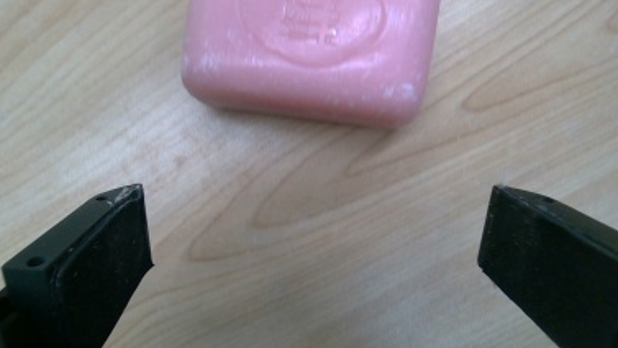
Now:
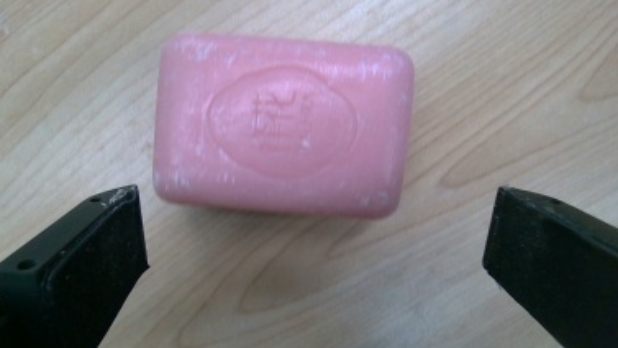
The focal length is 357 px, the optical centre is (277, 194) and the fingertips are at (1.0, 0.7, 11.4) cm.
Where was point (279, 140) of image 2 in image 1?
[308, 28]
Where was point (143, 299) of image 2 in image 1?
[158, 207]
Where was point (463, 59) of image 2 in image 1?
out of view
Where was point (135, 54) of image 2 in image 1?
out of view
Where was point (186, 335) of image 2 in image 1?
[198, 247]
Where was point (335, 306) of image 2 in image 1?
[349, 225]
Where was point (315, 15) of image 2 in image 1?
out of view
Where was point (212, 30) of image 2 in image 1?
out of view
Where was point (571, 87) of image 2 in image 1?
[598, 17]
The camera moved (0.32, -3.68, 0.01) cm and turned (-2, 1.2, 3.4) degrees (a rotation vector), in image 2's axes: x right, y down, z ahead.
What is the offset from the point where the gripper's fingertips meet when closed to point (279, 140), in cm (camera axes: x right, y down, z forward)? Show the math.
Same point in image 1: (308, 28)
Lens distortion: small
Corrected for the turn = (308, 28) rotated by (2, -1.2, -3.4) degrees = (291, 11)
Disparity in y = 11 - 140 = -129 px
Pixels from centre = 11 - 194 = -183 px
Depth = (focal length * move down - pixels from centre * move ahead) / disparity = (357 * (-3.68) - (-183) * 0.01) / (-129) = (-1313.76 - (-1.83)) / (-129) = -1311.93 / (-129) = 10.2 cm
Right of the camera = (x - centre x) * depth / focal length = (279 - 277) * 10.2 / 357 = 0.1 cm
Down from the camera = (y - centre y) * depth / focal length = (140 - 194) * 10.2 / 357 = -1.5 cm
From the fingertips = (right, down, depth) - fingertips = (0.1, -1.5, 10.2) - (1.0, 0.7, 11.4) = (-0.9, -2.2, -1.2) cm
Would closing now pinch that exact spot? no
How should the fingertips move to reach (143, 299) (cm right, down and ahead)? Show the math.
Same point in image 1: (158, 207)
Lens distortion: small
Corrected for the turn = (158, 207) rotated by (2, -1.2, -3.4) degrees = (150, 202)
Disparity in y = 202 - 299 = -97 px
Pixels from centre = 202 - 194 = 8 px
Depth = (focal length * move down - pixels from centre * move ahead) / disparity = (357 * (-3.68) - 8 * 0.01) / (-97) = (-1313.76 - 0.08) / (-97) = -1313.84 / (-97) = 13.5 cm
Right of the camera = (x - centre x) * depth / focal length = (143 - 277) * 13.5 / 357 = -5.1 cm
Down from the camera = (y - centre y) * depth / focal length = (299 - 194) * 13.5 / 357 = 4.0 cm
From the fingertips = (right, down, depth) - fingertips = (-5.1, 4.0, 13.5) - (1.0, 0.7, 11.4) = (-6.1, 3.3, 2.1) cm
Would closing now pinch that exact spot? no
